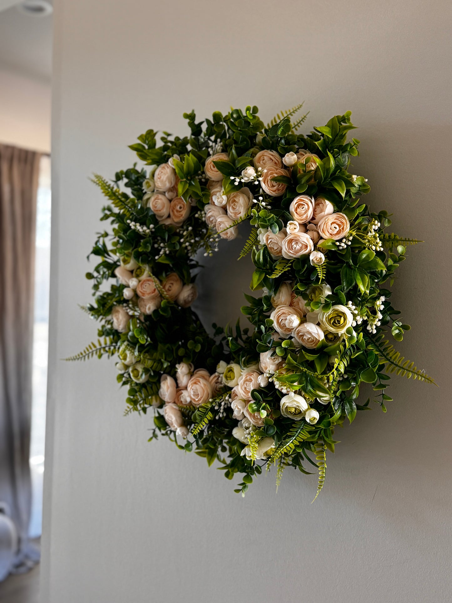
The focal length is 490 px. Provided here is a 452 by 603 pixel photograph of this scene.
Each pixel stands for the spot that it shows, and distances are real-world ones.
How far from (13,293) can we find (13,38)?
4.38 ft

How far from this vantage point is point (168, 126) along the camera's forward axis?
1233mm

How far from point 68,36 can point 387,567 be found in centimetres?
160

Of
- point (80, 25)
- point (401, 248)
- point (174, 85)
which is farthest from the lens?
point (80, 25)

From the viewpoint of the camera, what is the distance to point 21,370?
2.81 meters

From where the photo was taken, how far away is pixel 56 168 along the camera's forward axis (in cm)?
148

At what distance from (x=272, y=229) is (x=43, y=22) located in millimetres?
2151

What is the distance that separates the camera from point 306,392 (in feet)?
2.51

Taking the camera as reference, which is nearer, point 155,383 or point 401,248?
point 401,248

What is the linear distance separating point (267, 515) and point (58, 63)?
140 cm

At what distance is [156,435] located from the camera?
1077 millimetres

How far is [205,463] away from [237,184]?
0.65 m

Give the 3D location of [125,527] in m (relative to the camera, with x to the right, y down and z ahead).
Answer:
(-0.26, 0.60, 1.29)

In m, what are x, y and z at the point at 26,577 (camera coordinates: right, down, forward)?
(-1.10, 1.52, 2.69)

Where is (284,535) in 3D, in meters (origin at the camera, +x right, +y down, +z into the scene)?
(0.12, 0.48, 1.01)

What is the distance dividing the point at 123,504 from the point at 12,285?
6.15 ft

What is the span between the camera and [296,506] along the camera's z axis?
99 cm

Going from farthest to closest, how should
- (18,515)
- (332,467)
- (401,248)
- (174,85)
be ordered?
(18,515) > (174,85) > (332,467) > (401,248)

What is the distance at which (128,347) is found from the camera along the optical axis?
3.39ft

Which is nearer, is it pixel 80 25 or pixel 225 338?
pixel 225 338

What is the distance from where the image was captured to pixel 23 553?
109 inches

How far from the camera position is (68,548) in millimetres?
1411

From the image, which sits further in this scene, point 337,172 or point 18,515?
point 18,515
